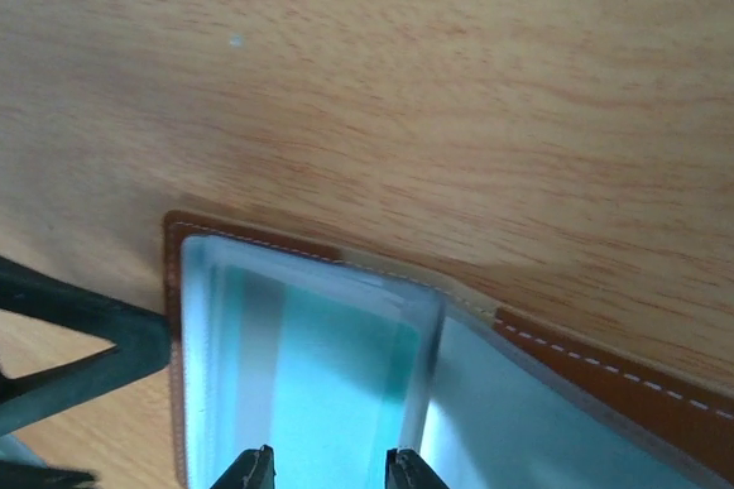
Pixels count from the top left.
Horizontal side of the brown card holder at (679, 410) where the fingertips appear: left
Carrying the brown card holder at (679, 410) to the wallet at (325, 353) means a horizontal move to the left in the frame.
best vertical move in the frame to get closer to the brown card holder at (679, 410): up
